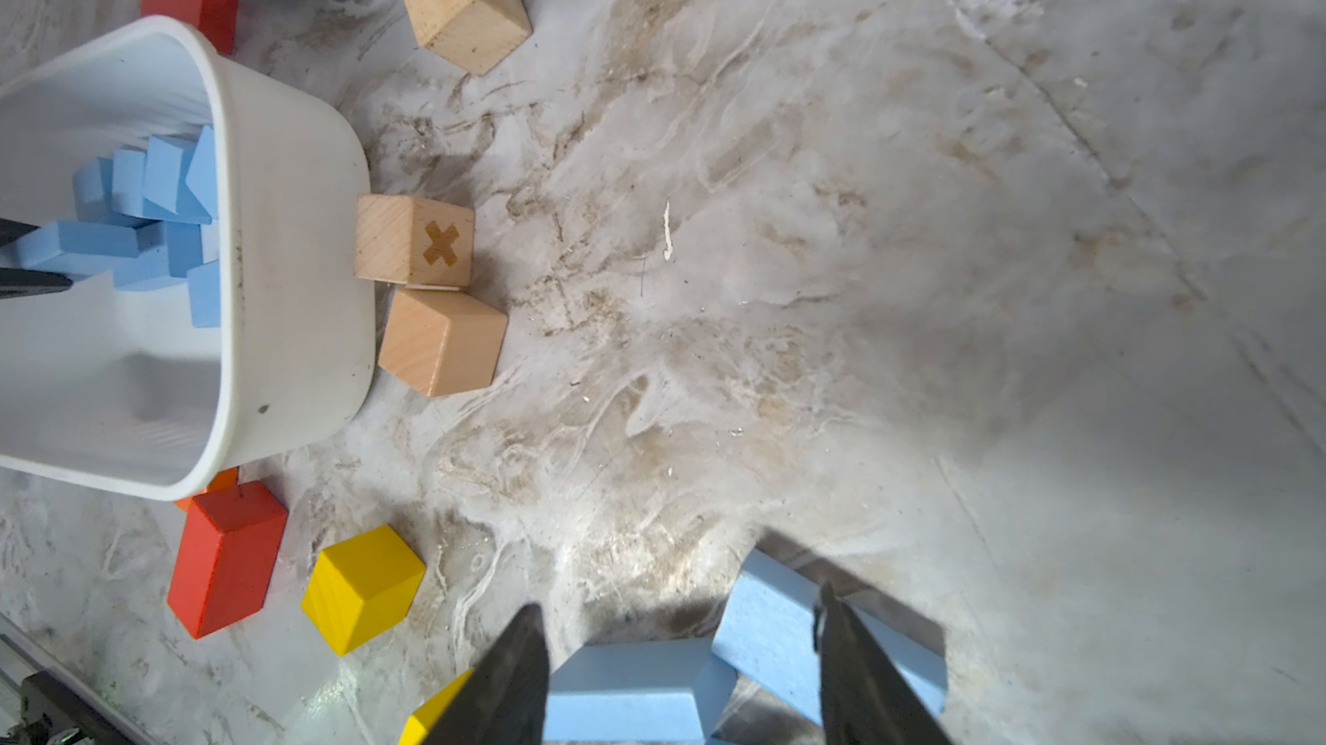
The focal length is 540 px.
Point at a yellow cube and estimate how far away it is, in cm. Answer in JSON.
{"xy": [367, 573], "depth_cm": 21.8}
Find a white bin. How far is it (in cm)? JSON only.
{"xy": [121, 400], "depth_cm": 31.3}
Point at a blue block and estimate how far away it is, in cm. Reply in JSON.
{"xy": [644, 690], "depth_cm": 16.2}
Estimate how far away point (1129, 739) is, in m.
0.136
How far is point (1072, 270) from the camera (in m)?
0.139
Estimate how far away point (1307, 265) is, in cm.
12.1
